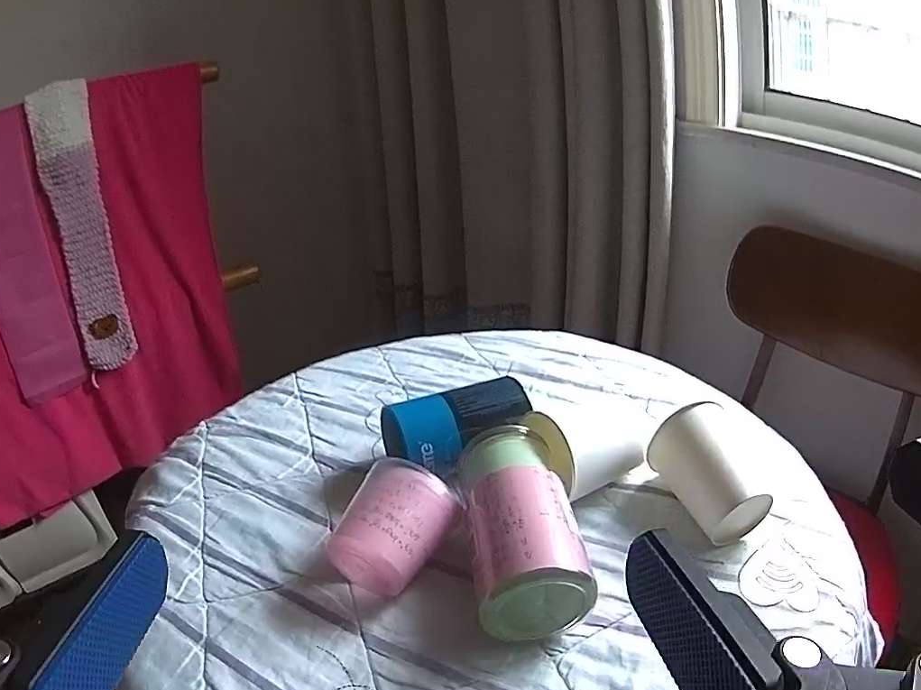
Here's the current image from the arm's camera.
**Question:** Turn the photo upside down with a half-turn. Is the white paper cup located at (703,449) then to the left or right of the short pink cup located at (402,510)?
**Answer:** Left.

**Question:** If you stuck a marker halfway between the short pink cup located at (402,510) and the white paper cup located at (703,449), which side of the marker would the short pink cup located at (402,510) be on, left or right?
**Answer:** Left.

